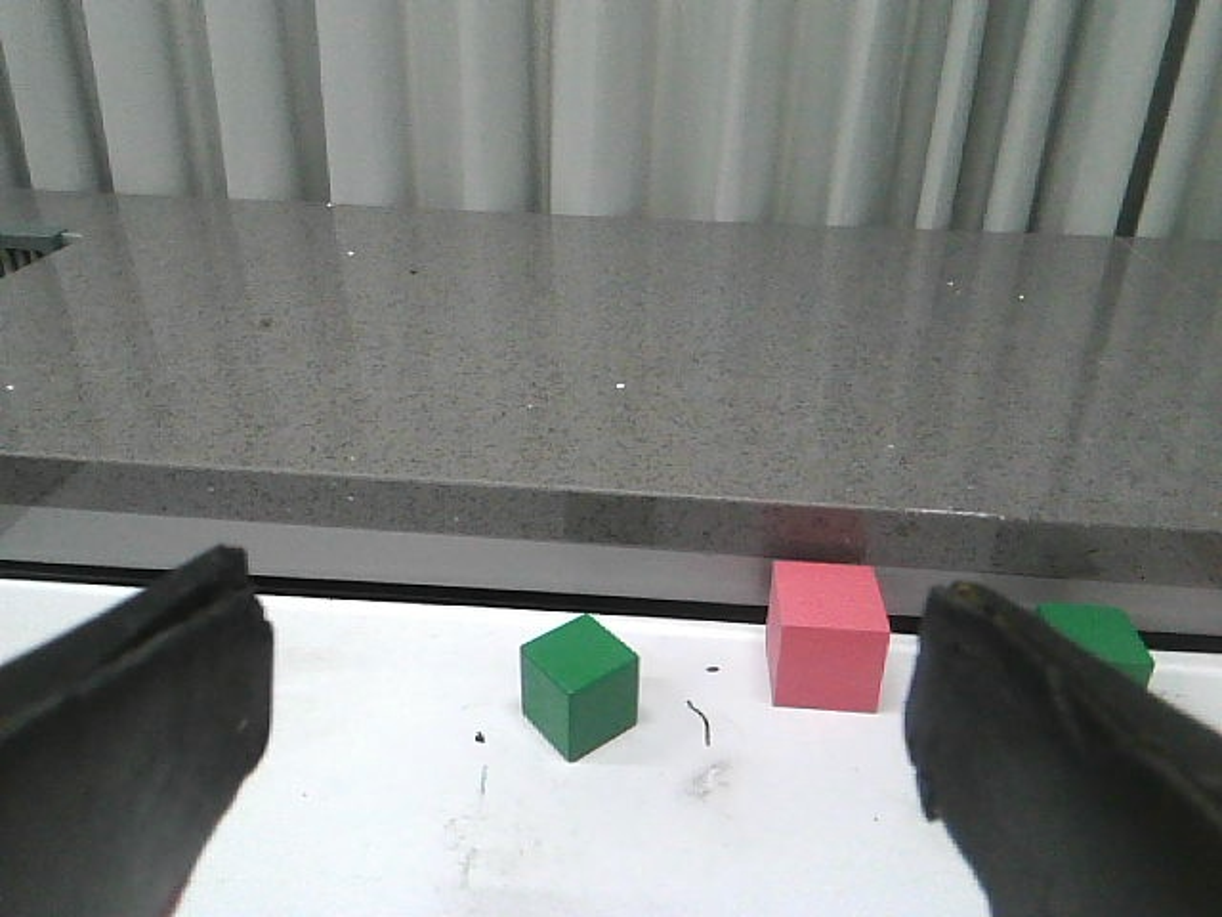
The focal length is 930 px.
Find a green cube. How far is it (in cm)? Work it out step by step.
Position in the image: (579, 669)
Edge pixels: (528, 715), (633, 652)
Apparent span = √((633 - 528)² + (715 - 652)²) = 122 px
Actual span ≈ 7.1 cm
Distance = focal length · actual span / apparent span = 930 · 7.1 / 122 = 54.1 cm
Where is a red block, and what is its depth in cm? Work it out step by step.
Position in the image: (829, 629)
Edge pixels: (822, 707), (833, 564)
Apparent span = √((833 - 822)² + (707 - 564)²) = 143 px
Actual span ≈ 8.3 cm
Distance = focal length · actual span / apparent span = 930 · 8.3 / 143 = 54.0 cm
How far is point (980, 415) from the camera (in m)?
0.678
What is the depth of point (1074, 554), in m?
0.566
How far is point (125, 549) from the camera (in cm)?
63.9
